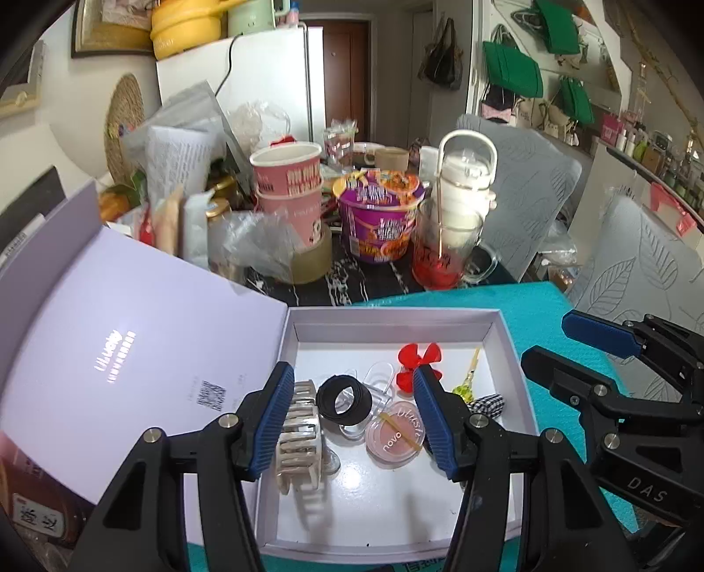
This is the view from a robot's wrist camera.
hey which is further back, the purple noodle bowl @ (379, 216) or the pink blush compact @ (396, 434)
purple noodle bowl
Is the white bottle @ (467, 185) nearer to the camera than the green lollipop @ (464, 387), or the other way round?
green lollipop
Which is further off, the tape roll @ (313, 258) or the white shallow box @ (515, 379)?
tape roll
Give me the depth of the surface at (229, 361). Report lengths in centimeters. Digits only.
19.1
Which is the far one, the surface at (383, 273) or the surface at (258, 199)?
surface at (383, 273)
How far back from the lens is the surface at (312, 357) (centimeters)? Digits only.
28.2
